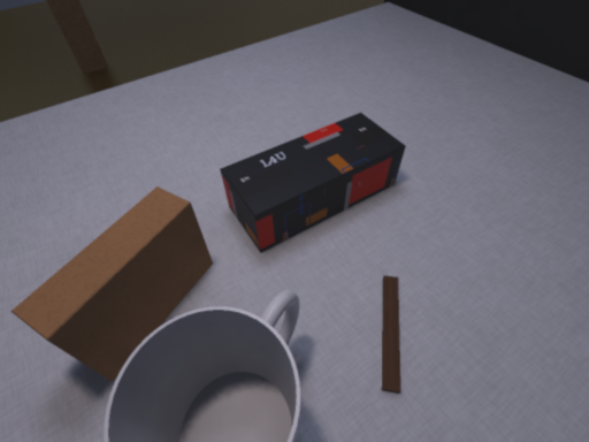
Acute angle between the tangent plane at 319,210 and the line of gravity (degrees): 0
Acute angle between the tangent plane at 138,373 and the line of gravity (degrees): 1
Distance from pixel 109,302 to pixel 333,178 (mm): 202
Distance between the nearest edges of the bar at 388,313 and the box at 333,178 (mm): 83
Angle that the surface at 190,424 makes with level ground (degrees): 1
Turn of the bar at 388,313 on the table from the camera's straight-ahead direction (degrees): 11
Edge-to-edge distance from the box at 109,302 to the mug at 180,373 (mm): 56
